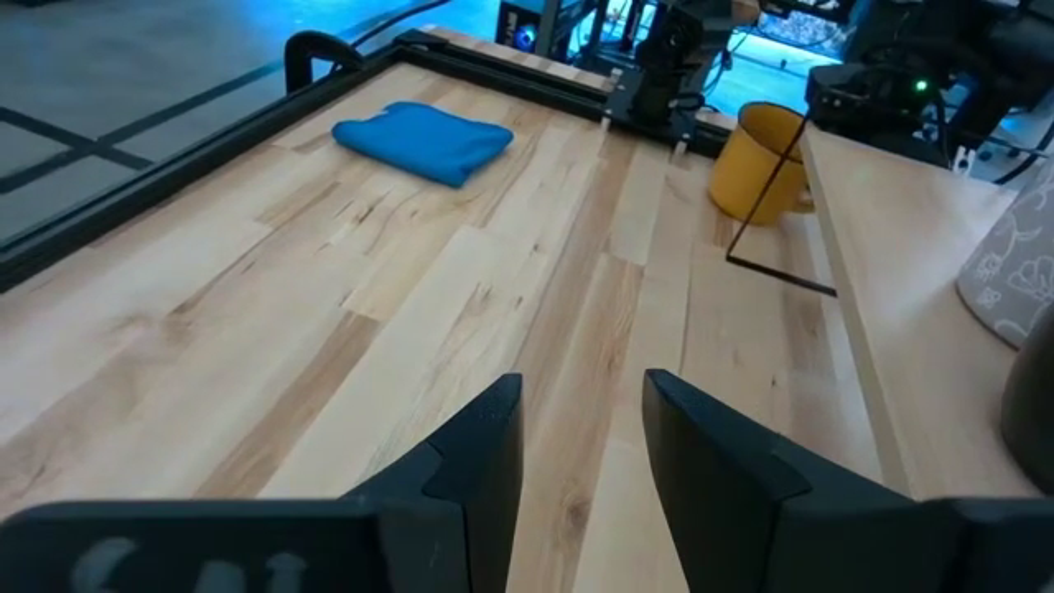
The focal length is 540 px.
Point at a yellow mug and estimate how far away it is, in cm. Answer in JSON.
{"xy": [766, 129], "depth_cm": 61.0}
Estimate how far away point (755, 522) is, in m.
0.063
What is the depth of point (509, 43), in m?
2.507
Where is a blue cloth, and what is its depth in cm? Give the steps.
Location: (419, 139)
Edge pixels: (353, 120), (490, 160)
Span in pixels = sqrt((490 - 353)^2 + (160 - 120)^2) = 143 px
Real span ≈ 15.4 cm
Depth = focal length * real span / span in pixels = 540 * 15.4 / 143 = 58.2 cm
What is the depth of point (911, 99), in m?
0.495
